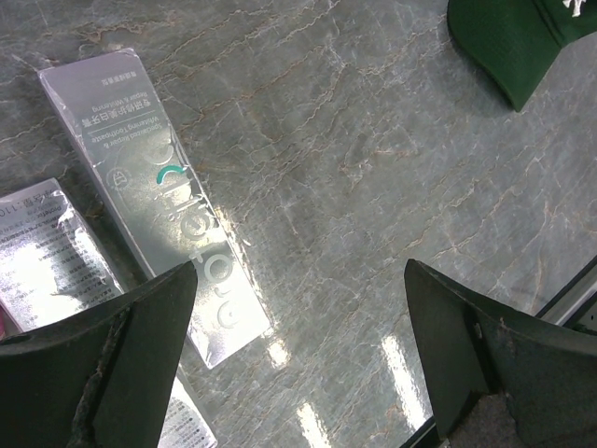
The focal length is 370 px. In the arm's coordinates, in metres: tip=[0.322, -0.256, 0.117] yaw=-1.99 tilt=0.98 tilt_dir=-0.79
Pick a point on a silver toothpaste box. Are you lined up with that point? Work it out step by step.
Silver toothpaste box: at (104, 98)
Going straight down, the gripper lands at: (243, 258)
Gap right in the picture ~ -0.072 m
Gap up in the picture ~ 0.080 m
Picture right, in the arm's axes = (cos(yaw), sin(yaw)) = (cos(-1.99), sin(-1.99)) = (-0.407, -0.913)
Picture up, in the arm's axes = (-sin(yaw), cos(yaw)) = (0.913, -0.407)
Move = gap right * picture right + gap up * picture up = -0.072 * (-0.407, -0.913) + 0.080 * (0.913, -0.407) = (0.102, 0.033) m
Target = tip + move = (0.322, -0.256) + (0.102, 0.033) = (0.424, -0.223) m
Length of the move = sqrt(0.102**2 + 0.033**2) = 0.107 m
Lined up (within 0.02 m)? 0.107 >= 0.02, so no
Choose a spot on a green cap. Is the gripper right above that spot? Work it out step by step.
Green cap: at (515, 37)
Going straight down, the gripper lands at: (243, 258)
Gap right in the picture ~ 0.256 m
Gap up in the picture ~ 0.191 m
Picture right, in the arm's axes = (cos(yaw), sin(yaw)) = (cos(-1.99), sin(-1.99)) = (-0.407, -0.913)
Picture up, in the arm's axes = (-sin(yaw), cos(yaw)) = (0.913, -0.407)
Move = gap right * picture right + gap up * picture up = 0.256 * (-0.407, -0.913) + 0.191 * (0.913, -0.407) = (0.070, -0.311) m
Target = tip + move = (0.322, -0.256) + (0.070, -0.311) = (0.392, -0.567) m
Length of the move = sqrt(0.070**2 + (-0.311)**2) = 0.319 m
Lined up (within 0.02 m)? 0.319 >= 0.02, so no
